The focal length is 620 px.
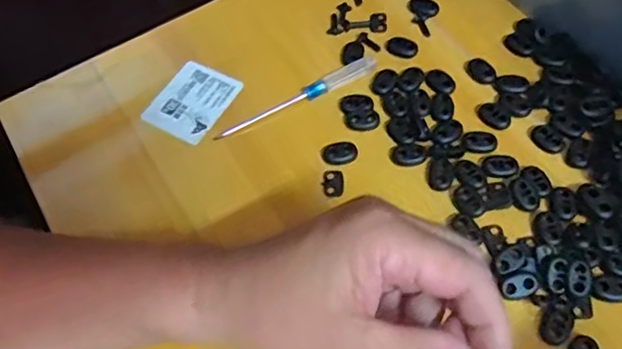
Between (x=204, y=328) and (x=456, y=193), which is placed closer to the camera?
(x=204, y=328)

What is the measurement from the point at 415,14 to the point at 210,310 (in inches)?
11.48

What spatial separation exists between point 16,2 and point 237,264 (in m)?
0.37

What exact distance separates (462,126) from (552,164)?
60mm

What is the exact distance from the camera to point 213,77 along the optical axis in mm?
440

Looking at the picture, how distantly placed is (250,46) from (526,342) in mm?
365

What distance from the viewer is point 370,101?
1.368 ft

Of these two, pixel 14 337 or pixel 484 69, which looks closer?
pixel 14 337

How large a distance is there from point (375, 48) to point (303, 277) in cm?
24.5

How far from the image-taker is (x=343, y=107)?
41.6 cm

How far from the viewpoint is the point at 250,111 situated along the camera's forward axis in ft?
2.00

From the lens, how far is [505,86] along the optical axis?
41.8cm

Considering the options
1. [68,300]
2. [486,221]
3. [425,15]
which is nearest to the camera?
[68,300]

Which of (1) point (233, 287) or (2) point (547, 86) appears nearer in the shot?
(1) point (233, 287)

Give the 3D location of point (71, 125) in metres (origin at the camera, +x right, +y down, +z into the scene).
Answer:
(-0.222, -0.045, 0.576)

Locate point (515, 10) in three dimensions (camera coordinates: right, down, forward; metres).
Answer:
(0.150, -0.121, 0.457)

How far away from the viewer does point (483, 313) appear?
255 millimetres

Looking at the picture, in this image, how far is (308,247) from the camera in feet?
0.84

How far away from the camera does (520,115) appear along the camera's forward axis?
0.41m

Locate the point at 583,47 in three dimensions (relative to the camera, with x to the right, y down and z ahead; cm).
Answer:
(18.6, -8.7, 42.3)

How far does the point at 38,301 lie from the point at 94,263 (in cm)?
2.8

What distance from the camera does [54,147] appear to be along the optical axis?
58.4 cm

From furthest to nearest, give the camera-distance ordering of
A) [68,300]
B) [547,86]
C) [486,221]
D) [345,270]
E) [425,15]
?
[425,15] → [547,86] → [486,221] → [68,300] → [345,270]
